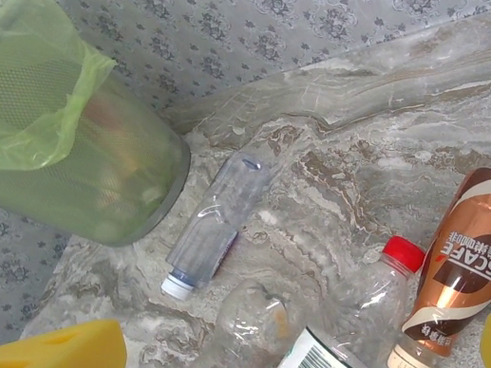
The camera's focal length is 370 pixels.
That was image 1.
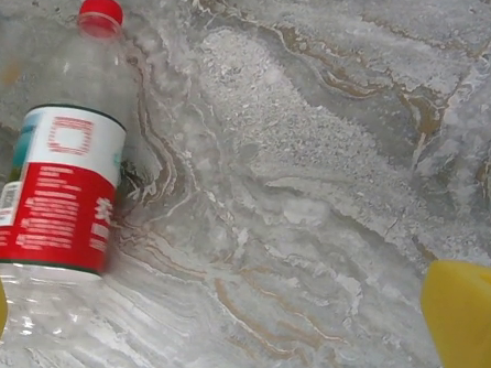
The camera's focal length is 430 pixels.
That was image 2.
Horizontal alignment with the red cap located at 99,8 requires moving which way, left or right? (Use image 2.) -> left
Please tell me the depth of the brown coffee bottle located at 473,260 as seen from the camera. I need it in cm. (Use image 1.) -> about 24.9 centimeters
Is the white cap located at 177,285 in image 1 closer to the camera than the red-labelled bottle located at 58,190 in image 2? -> no
